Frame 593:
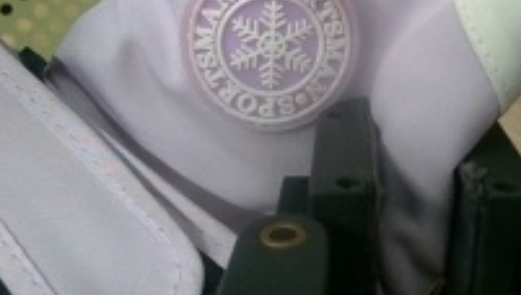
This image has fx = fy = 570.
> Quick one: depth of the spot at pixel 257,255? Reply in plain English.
Somewhere near 6.6 centimeters.
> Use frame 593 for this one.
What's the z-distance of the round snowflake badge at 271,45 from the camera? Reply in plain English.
About 9.1 centimeters.
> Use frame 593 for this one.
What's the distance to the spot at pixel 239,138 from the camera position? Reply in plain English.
The spot at pixel 239,138 sits about 9.7 centimeters away.
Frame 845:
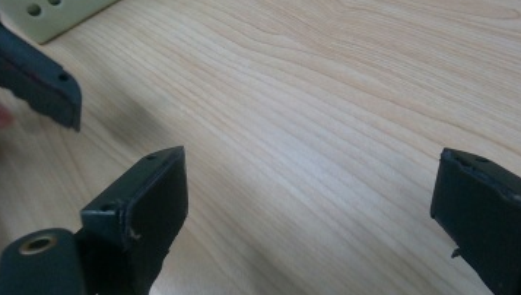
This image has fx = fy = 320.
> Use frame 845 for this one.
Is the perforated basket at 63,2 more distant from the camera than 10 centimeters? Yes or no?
Yes
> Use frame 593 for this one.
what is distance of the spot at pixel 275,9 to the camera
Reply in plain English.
About 8.9 centimeters from the camera.
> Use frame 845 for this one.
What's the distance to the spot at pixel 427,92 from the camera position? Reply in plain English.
That's 15.7 centimeters.
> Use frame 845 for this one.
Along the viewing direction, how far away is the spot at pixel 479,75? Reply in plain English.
Depth: 15.7 centimeters.
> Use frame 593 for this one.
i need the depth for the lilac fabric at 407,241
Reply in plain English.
Estimated at 8.6 centimeters.
